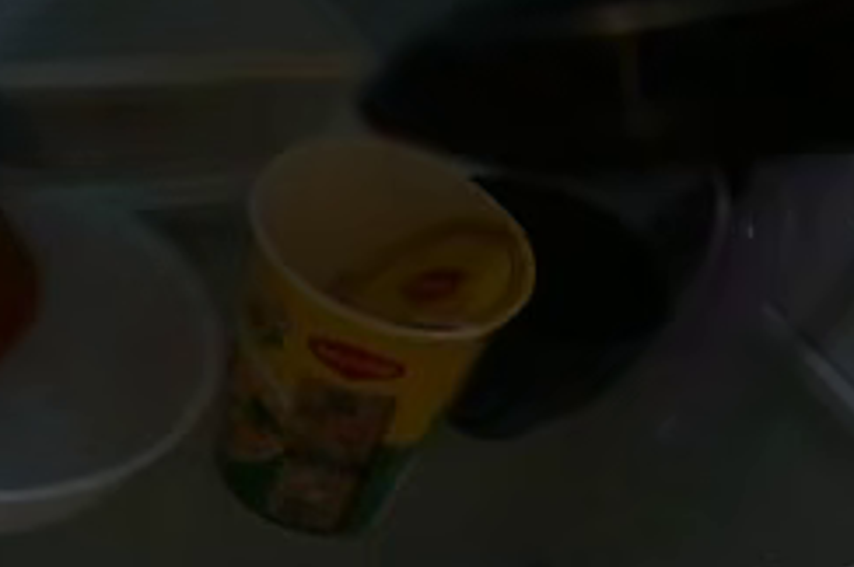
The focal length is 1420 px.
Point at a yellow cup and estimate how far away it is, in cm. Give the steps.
Pixel: (341, 386)
Edges: (252, 267), (447, 404)
Size in pixels = sqrt((447 - 252)^2 + (404 - 267)^2) = 238 px
Actual size: about 7.1 cm
Distance = focal length * actual size / size in pixels = 1420 * 7.1 / 238 = 42.4 cm
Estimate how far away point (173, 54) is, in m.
0.47
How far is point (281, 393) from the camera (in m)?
0.43
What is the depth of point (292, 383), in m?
0.43
